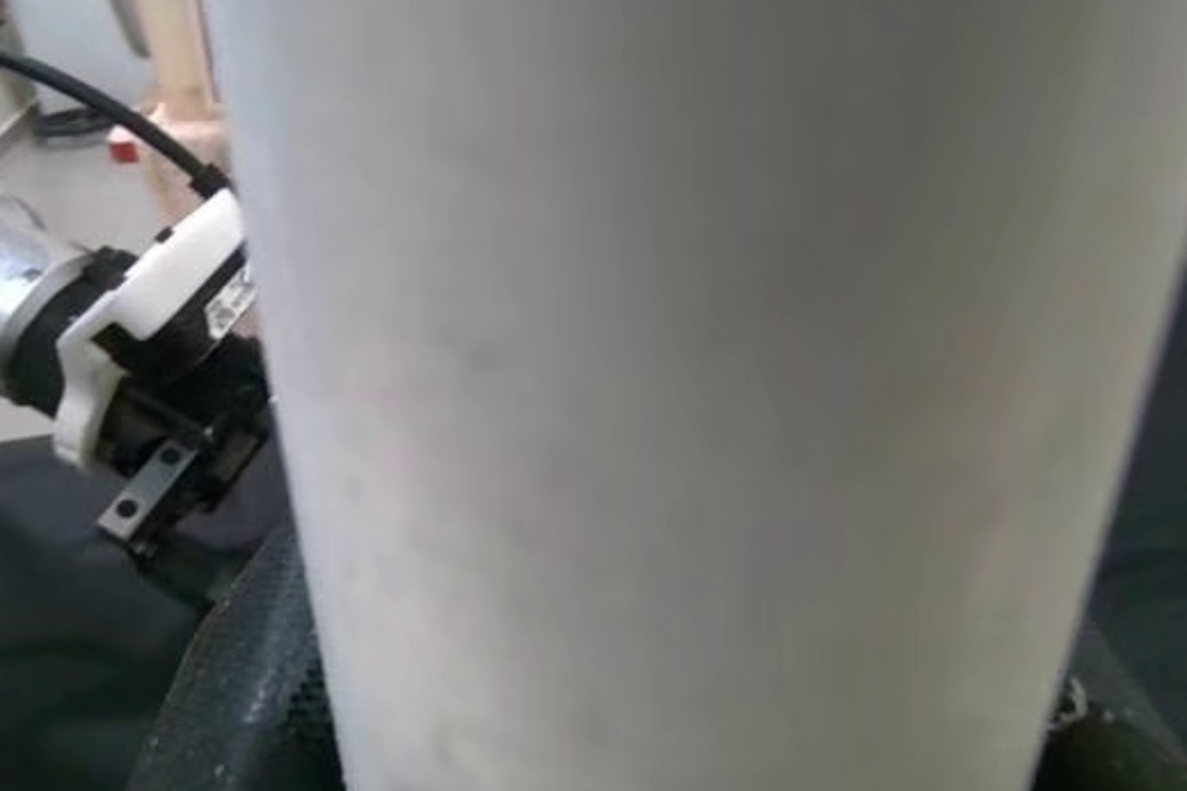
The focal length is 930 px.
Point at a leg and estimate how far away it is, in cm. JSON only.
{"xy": [705, 316], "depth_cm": 4.1}
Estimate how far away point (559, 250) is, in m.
0.041
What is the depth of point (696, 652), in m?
0.049
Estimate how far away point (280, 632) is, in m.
0.065
